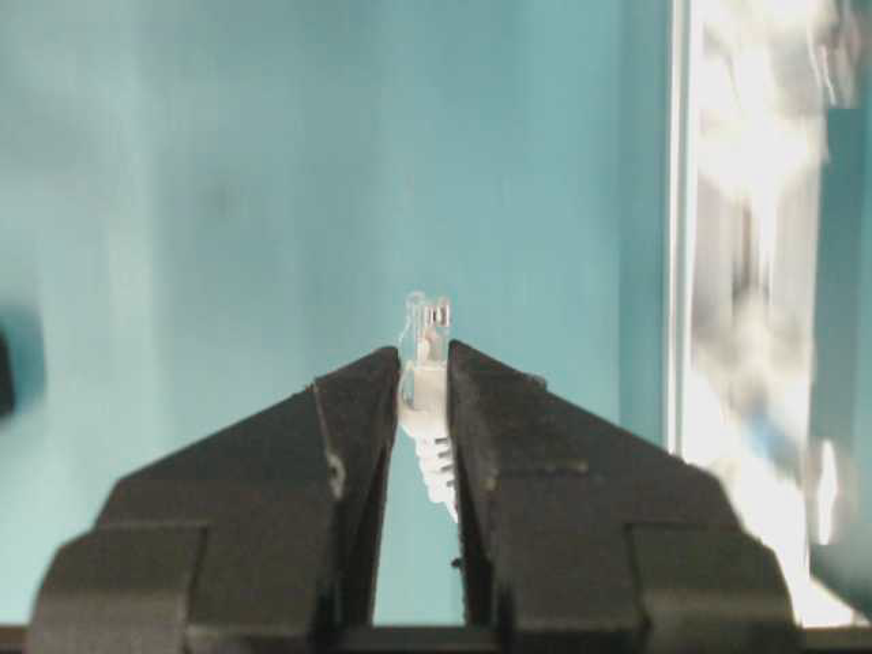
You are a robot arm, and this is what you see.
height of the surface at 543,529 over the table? Approximately 17.4 centimeters
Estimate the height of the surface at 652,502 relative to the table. Approximately 17.0 centimeters
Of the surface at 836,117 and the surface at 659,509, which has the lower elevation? The surface at 836,117
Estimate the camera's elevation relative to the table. Approximately 23.9 centimeters
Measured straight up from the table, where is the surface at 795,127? Approximately 3.4 centimeters
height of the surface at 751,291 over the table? Approximately 3.2 centimeters
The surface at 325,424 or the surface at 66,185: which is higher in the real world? The surface at 325,424
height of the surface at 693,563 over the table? Approximately 17.8 centimeters
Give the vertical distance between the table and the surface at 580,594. Approximately 18.2 centimeters
